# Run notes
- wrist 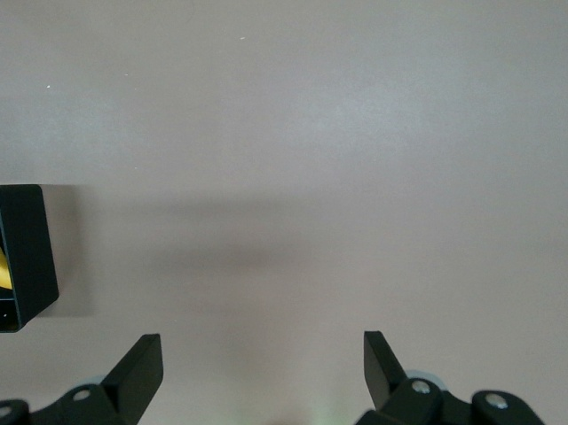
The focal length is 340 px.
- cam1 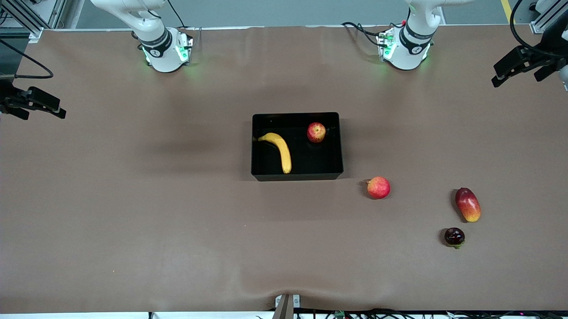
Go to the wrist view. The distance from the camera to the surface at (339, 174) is 0.576 metres.
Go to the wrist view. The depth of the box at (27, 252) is 0.561 metres.
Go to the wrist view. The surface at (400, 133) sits 0.558 metres from the camera.
